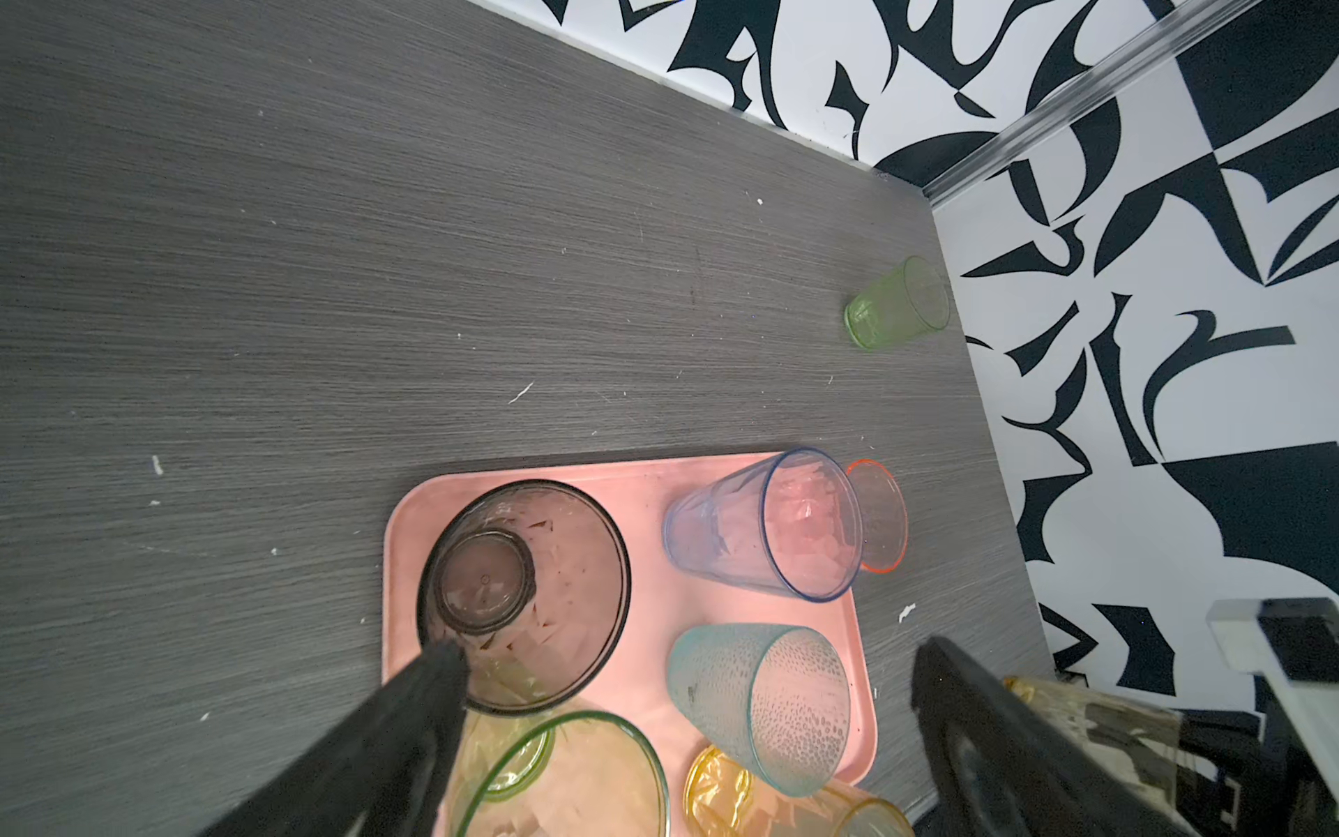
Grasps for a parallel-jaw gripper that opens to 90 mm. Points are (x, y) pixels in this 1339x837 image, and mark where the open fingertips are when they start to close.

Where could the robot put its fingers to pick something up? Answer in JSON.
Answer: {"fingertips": [[759, 453], [778, 605]]}

